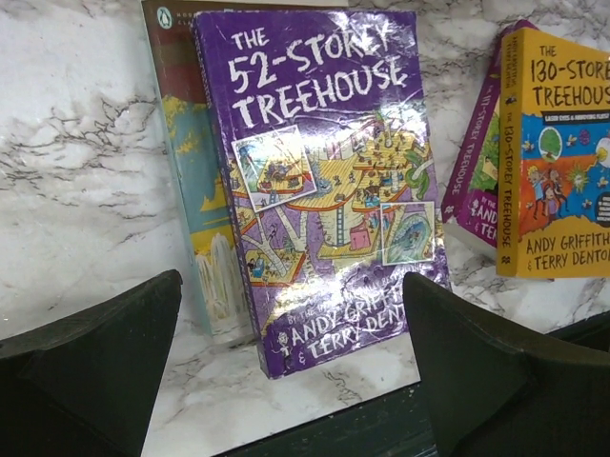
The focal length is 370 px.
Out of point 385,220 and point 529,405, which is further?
point 385,220

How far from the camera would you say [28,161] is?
0.192 meters

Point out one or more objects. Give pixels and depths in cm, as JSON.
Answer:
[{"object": "purple book", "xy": [324, 182], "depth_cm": 21.4}, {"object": "orange book", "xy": [562, 162], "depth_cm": 30.7}]

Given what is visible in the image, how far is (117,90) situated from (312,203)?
12.7cm

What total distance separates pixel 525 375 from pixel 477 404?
0.90 inches

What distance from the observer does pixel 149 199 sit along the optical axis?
21.7 cm

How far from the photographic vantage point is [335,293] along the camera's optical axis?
0.717 ft

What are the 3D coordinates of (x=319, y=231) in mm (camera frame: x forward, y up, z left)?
(214, 1, -7)

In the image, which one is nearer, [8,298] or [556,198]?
[8,298]

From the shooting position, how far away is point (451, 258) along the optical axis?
31.9cm

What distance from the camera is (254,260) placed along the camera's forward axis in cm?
20.0

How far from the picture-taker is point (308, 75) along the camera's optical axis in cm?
20.7

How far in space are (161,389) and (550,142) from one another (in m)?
0.341

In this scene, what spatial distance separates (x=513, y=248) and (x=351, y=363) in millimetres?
155

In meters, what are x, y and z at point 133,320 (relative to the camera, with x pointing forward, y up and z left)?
(0.109, -0.026, 0.051)

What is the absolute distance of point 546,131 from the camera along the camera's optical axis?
29.9cm

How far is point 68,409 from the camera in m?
0.079

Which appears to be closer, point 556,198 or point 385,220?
point 385,220
